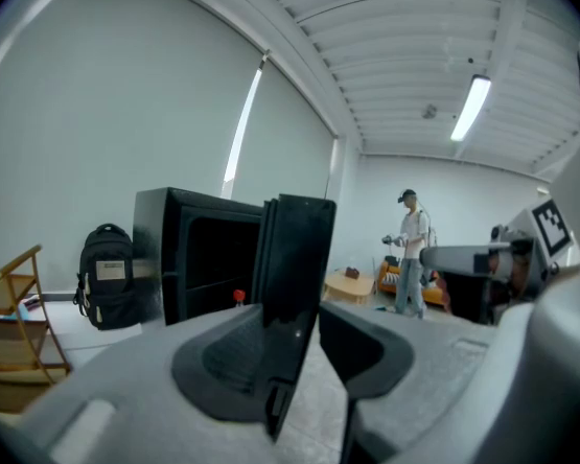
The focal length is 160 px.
How far off is the fridge door located at column 296, row 264 from whoever took this picture, in metres? Just the number. 0.10
How far off is the surface at column 342, row 223 from whoever took this picture, in metres? Just the number. 2.67
How far off is the surface at column 235, row 132 from whoever took this picture, in metres? Just the number. 1.02
How far off is the surface at column 191, row 95 from whoever took this picture, in metres? Just the number. 0.69
How far off is the surface at column 295, row 183 from whoever took this picture, in metres? Just the number. 1.74
